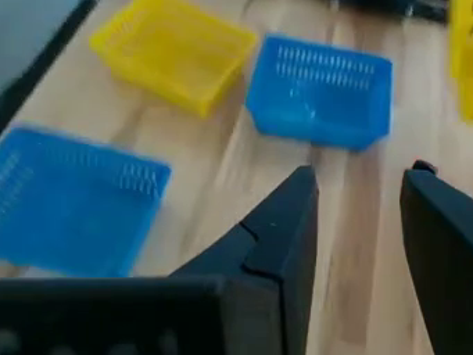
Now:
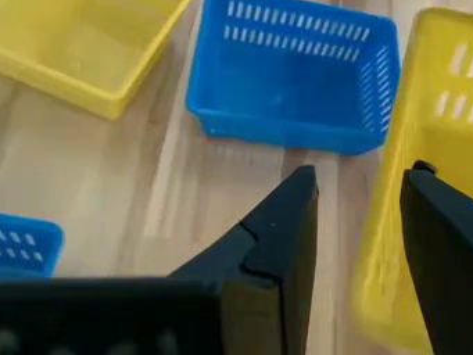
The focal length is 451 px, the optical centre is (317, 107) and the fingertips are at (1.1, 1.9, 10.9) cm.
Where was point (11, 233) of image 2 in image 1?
[143, 171]
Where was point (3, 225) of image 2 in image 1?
[138, 163]
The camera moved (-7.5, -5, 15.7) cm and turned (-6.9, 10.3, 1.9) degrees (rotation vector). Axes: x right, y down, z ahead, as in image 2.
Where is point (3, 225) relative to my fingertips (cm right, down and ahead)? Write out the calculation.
In image 1: (138, 163)
Lens distortion: small
Without the rotation = (138, 163) rotated by (6.9, -10.3, -1.9) degrees = (39, 119)
Shift in y = 119 − 225 = -106 px
Pixels from centre = 119 − 107 = 12 px
Depth = (focal length × move down − pixels from centre × move ahead) / shift = (451 × (-5) − 12 × 15.7) / (-106) = (-2255 − 188.4) / (-106) = -2443.4 / (-106) = 23.1 cm
Right of the camera ≈ -16.3 cm
Down from the camera ≈ 6.1 cm
From the fingertips = (right, down, depth) − fingertips = (-16.3, 6.1, 23.1) − (1.1, 1.9, 10.9) = (-17.4, 4.2, 12.2) cm
Between the fingers? no
